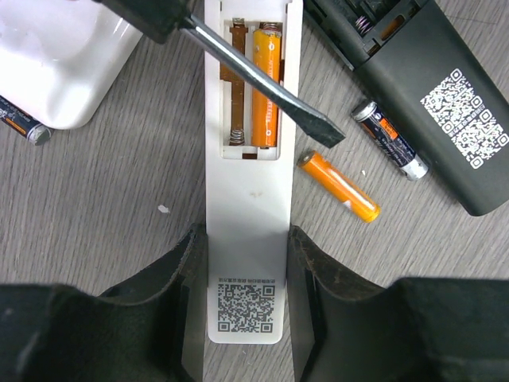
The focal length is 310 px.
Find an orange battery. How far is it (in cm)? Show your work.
Location: (336, 183)
Opposite edges: (303, 155), (376, 217)
Size in pixels = √((376 − 303)² + (217 − 155)²) = 96 px
Physical size ≈ 4.5 cm
Depth = focal length × physical size ÷ size in pixels = 310 × 4.5 ÷ 96 = 14.5 cm
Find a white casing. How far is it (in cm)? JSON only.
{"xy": [248, 190], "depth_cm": 12.4}
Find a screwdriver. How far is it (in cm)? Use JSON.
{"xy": [154, 17], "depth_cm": 5.3}
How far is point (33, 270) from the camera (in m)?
0.154
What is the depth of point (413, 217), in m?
0.154
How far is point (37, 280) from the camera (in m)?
0.156
